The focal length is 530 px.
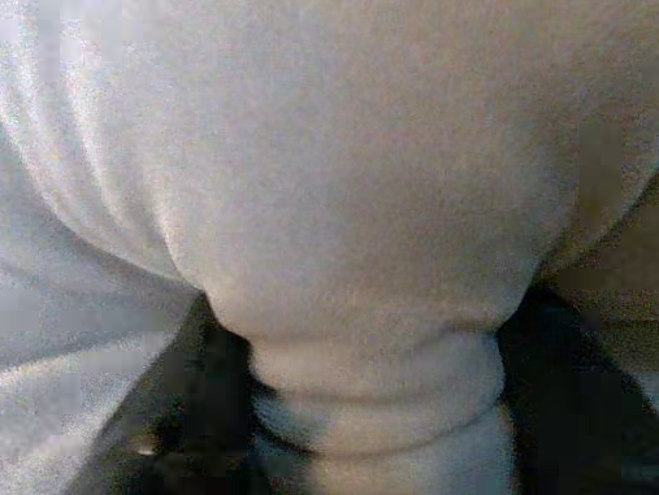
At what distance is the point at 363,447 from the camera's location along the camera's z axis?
70 mm

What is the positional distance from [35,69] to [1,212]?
30mm

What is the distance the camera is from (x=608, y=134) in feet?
0.187

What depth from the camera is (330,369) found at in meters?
0.068

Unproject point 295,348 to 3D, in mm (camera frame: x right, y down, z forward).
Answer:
(-4, 13, 68)

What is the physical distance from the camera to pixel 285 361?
70 millimetres

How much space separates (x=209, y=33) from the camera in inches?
2.19

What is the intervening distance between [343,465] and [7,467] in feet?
0.199

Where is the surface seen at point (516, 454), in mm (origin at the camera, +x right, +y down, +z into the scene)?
(26, 29, 72)

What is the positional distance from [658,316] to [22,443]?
0.353ft

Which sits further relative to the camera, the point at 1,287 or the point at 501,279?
the point at 1,287

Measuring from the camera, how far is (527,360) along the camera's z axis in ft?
0.228

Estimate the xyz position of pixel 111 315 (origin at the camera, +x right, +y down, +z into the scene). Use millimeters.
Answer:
(-39, 12, 95)

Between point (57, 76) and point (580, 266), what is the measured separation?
72 mm

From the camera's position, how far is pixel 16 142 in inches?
2.81

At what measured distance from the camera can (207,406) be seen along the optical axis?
0.209 feet

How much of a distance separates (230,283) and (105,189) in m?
0.020

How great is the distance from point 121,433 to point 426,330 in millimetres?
39

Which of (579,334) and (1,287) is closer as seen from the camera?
(579,334)

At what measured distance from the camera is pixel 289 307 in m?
0.063
